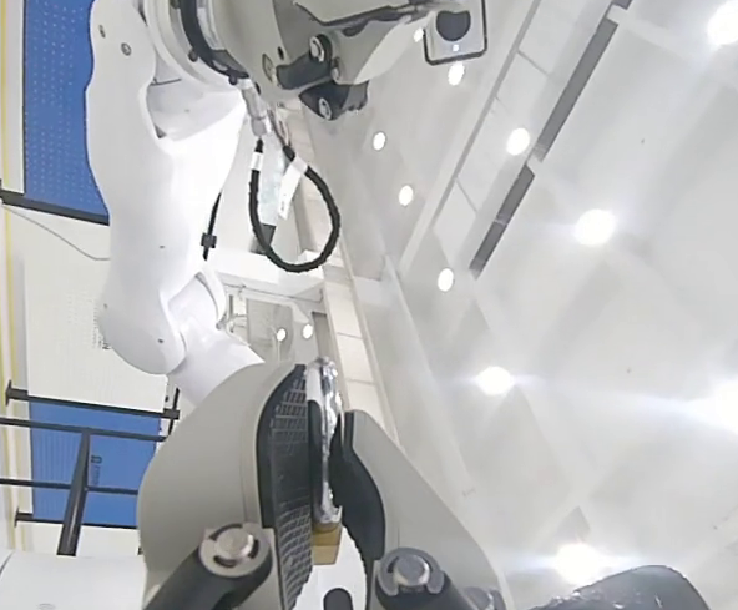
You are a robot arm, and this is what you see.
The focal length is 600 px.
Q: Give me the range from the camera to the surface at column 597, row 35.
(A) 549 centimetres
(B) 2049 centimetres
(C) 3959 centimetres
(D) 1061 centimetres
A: (A)
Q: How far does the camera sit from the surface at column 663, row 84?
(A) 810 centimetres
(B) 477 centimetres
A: (B)
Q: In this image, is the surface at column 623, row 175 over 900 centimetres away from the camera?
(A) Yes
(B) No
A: (B)
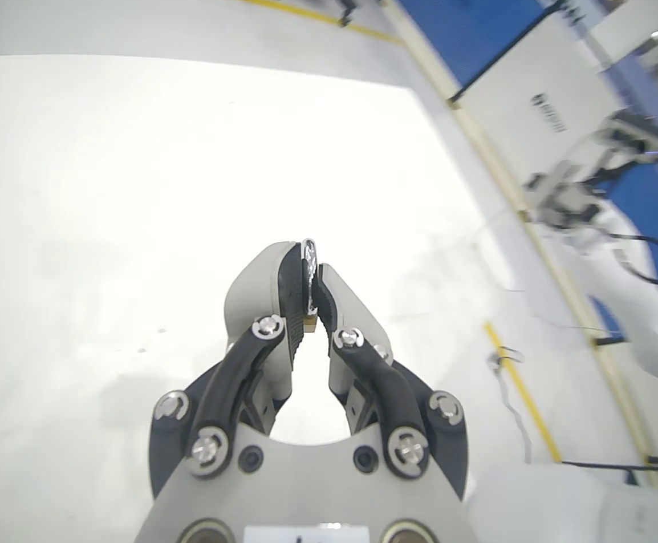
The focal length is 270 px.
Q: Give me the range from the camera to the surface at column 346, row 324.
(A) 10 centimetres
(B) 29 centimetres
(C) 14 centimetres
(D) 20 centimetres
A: (A)
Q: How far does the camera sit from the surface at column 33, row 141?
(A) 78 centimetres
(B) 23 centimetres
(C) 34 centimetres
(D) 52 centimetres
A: (B)
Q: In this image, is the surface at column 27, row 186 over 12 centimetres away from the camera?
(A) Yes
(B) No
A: (A)
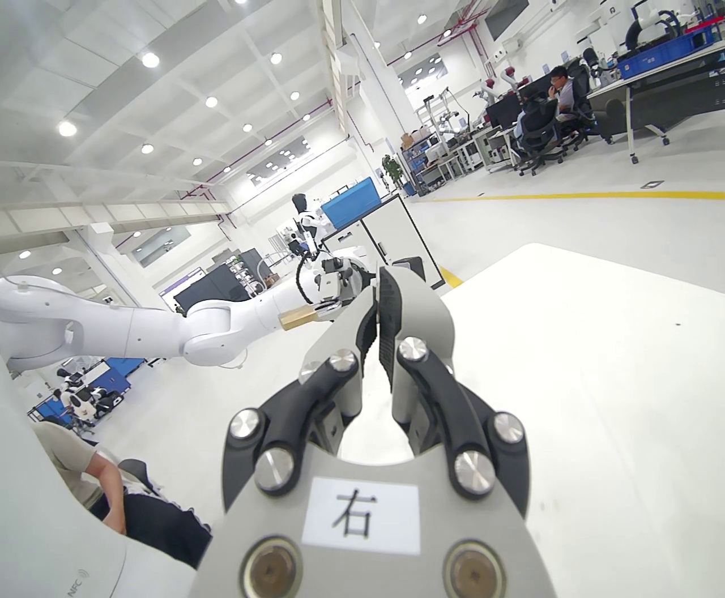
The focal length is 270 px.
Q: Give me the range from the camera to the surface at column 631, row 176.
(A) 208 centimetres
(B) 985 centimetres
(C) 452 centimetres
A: (A)
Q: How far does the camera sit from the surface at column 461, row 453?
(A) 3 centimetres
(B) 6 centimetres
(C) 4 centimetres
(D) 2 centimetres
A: (B)
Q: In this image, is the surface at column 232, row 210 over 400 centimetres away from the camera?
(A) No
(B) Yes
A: (B)
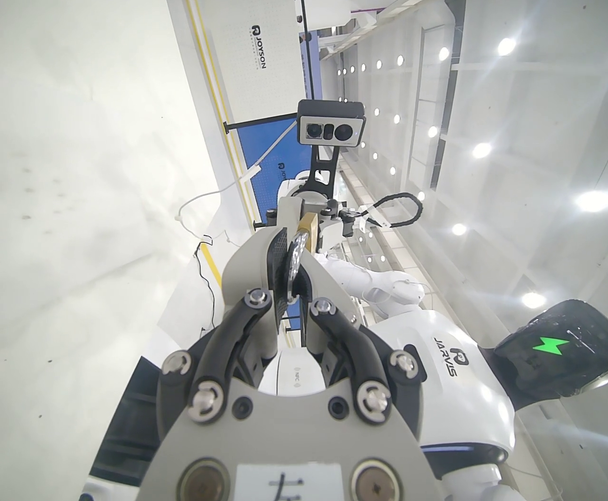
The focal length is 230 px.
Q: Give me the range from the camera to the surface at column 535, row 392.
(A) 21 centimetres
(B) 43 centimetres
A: (B)
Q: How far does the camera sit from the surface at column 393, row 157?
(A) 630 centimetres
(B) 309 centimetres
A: (A)
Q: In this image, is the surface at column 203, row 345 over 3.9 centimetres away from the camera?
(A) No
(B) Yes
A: (B)
